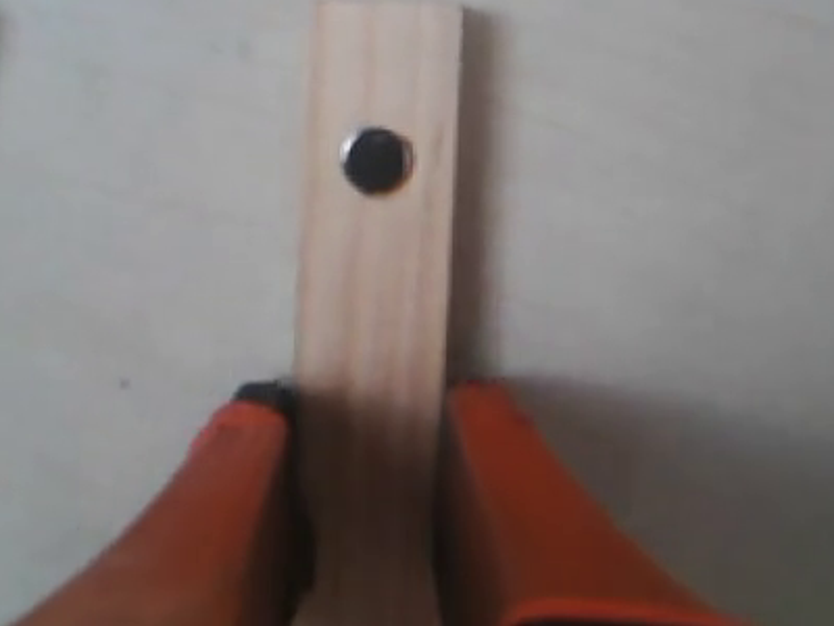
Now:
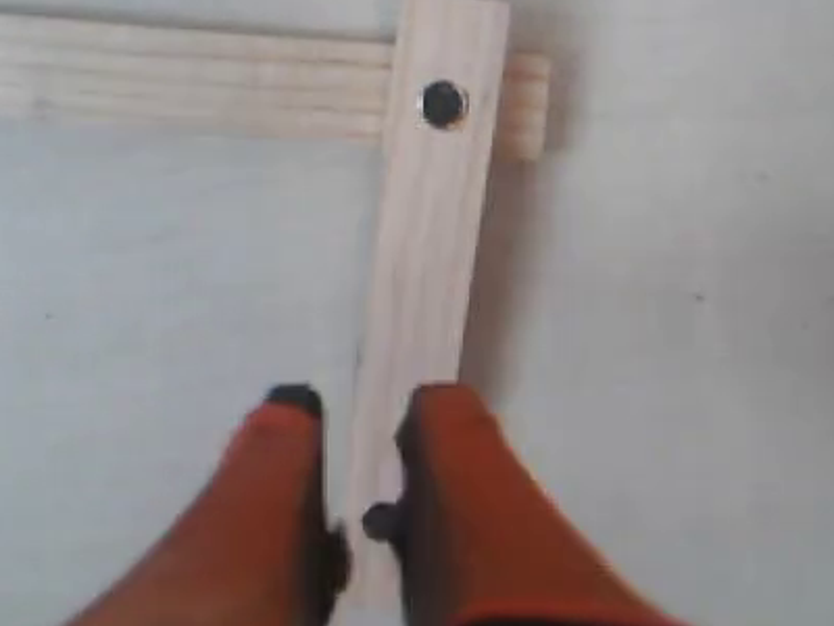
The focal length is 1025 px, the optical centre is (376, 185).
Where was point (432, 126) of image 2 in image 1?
moved
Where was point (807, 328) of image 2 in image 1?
out of view
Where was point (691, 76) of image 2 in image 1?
out of view
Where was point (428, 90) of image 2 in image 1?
moved
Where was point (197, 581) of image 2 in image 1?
on the gripper
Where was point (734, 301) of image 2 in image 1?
out of view
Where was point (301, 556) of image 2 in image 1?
on the gripper
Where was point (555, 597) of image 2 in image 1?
on the gripper
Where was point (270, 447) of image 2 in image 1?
on the gripper
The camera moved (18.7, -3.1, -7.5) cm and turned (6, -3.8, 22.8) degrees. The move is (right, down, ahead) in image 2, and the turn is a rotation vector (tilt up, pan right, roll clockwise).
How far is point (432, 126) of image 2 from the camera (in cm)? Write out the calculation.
Same point in image 1: it moved, so can't triangulate
Depth by eye ≈ 15.5 cm
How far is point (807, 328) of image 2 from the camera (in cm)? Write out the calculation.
Same point in image 1: out of view, so can't triangulate
Depth by eye ≈ 16.9 cm
